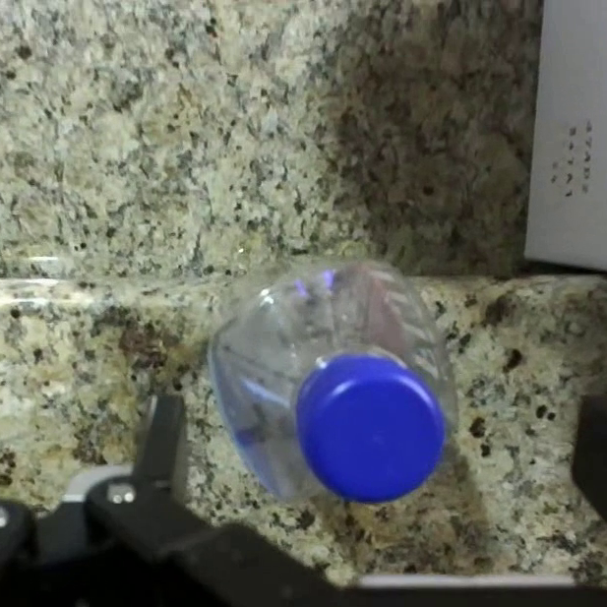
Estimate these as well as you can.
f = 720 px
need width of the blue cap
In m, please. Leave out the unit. 0.030
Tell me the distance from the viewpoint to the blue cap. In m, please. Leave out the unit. 0.144
